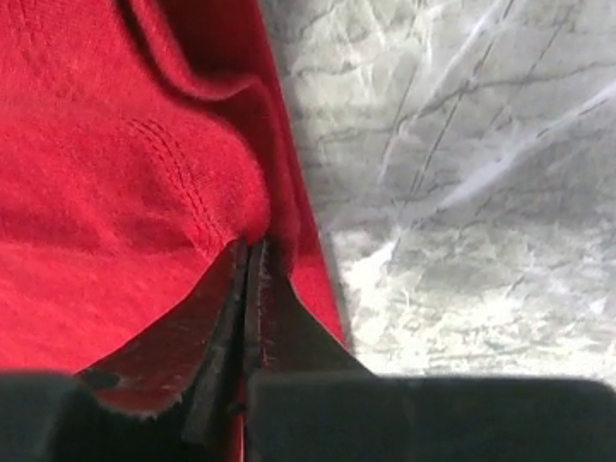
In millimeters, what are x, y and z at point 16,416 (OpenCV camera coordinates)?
(-14, 9, 33)

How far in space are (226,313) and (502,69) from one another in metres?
0.059

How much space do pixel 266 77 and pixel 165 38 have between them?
0.064 feet

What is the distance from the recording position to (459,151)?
127 mm

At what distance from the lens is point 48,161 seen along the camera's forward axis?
15.5cm

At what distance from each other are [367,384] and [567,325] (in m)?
0.139

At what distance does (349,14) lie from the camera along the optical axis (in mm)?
109

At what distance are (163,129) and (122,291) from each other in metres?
0.075

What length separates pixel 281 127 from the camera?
13.0 cm

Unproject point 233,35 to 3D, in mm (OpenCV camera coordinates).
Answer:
(-13, -34, 115)

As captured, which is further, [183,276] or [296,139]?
[183,276]

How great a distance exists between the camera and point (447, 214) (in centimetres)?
14.1

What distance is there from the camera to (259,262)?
12.9cm

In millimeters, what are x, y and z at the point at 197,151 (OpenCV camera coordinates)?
(-23, -17, 140)

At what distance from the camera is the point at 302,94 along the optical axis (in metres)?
0.124

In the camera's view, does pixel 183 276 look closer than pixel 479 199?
No

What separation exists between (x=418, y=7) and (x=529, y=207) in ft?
0.163

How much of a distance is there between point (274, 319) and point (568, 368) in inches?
4.17

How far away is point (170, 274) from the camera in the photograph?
0.181 meters

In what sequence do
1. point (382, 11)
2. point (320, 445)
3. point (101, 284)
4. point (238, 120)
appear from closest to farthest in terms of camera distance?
point (320, 445) → point (382, 11) → point (238, 120) → point (101, 284)

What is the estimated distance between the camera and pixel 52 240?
181 mm

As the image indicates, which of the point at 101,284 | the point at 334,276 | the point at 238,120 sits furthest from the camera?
the point at 101,284

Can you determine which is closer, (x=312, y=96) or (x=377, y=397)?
(x=377, y=397)
